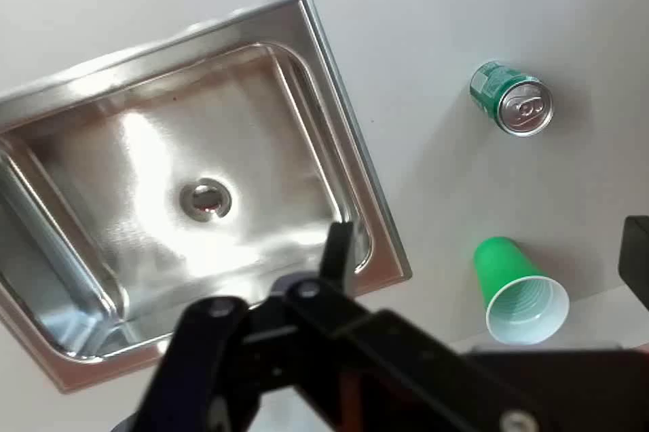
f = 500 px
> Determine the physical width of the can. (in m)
about 0.054 m
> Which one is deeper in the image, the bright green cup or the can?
the bright green cup
